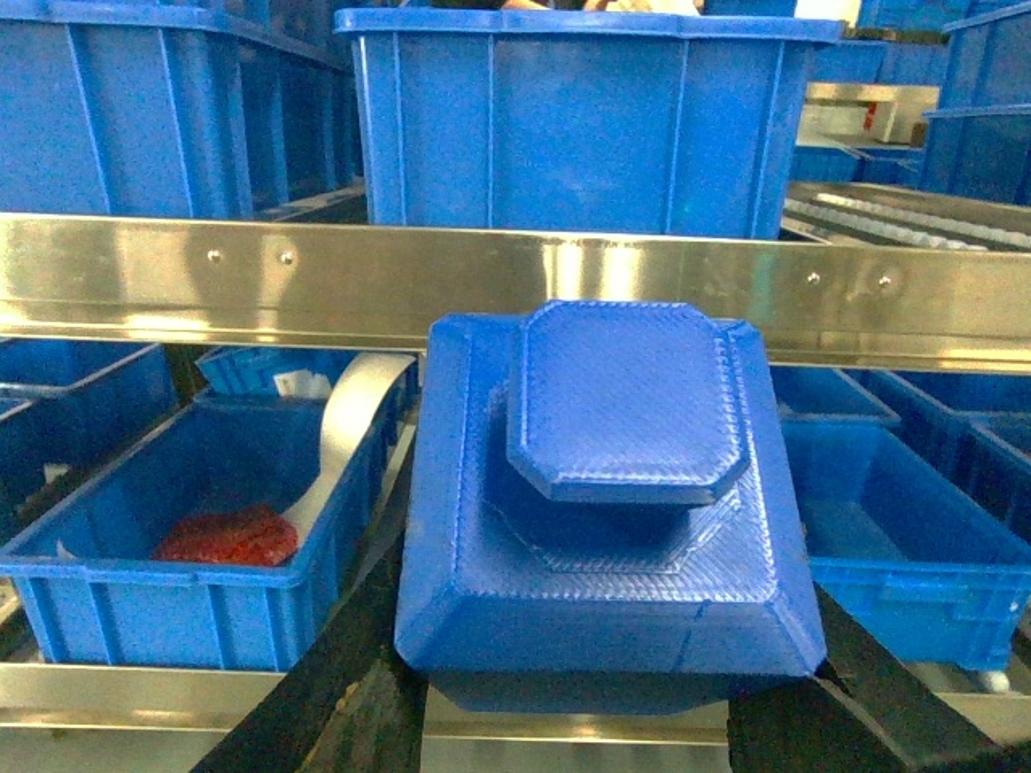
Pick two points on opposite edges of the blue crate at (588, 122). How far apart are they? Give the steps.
Actual size: about 31.2 cm
Endpoints: (361, 115), (796, 129)
Size in the image = sqrt((796 - 361)^2 + (129 - 115)^2) = 435 px
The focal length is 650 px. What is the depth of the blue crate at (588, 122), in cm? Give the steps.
Depth = focal length * actual size / size in the image = 650 * 31.2 / 435 = 46.6 cm
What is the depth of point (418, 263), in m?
0.49
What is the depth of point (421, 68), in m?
0.45
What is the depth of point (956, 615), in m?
0.81
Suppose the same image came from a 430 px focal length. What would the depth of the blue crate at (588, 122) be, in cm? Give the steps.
Depth = focal length * actual size / size in the image = 430 * 31.2 / 435 = 30.8 cm
